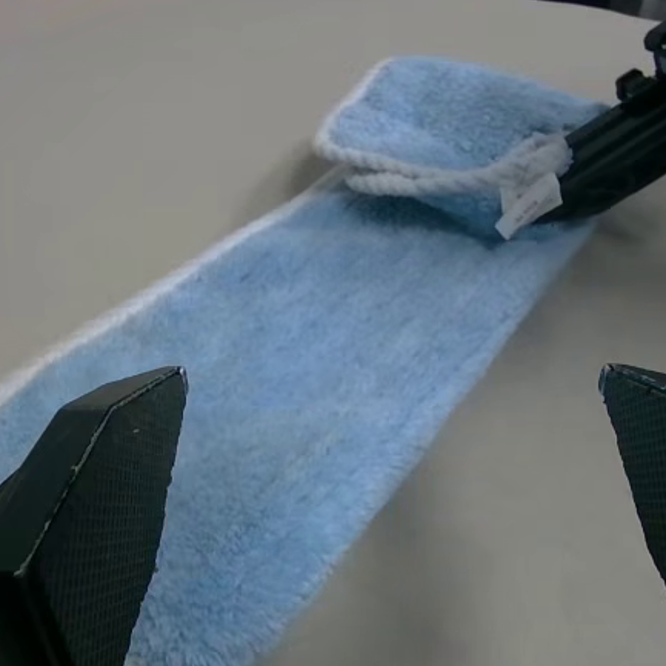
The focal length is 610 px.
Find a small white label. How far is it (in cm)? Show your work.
Position in the image: (543, 194)
Opposite edges: (501, 217), (558, 179)
Apparent size = √((558 − 501)² + (217 − 179)²) = 69 px
Physical size ≈ 2.5 cm
Depth = focal length × physical size ÷ apparent size = 610 × 2.5 ÷ 69 = 22.1 cm
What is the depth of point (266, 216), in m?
0.25
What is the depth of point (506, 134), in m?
0.27
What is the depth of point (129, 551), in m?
0.08
